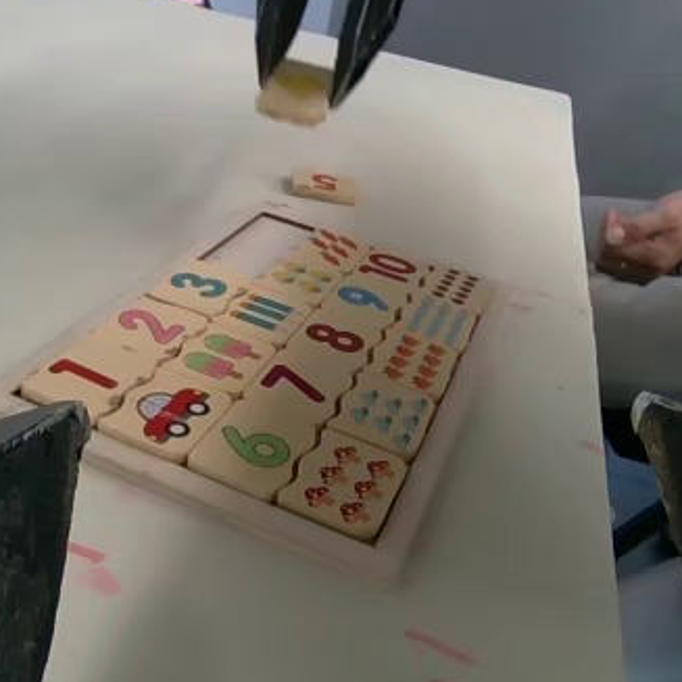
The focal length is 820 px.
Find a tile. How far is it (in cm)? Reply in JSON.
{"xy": [345, 486], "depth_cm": 23.1}
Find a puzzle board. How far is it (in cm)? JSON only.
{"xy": [284, 380], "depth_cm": 27.0}
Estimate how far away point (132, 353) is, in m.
0.267
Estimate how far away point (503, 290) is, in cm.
37.3
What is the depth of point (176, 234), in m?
0.357
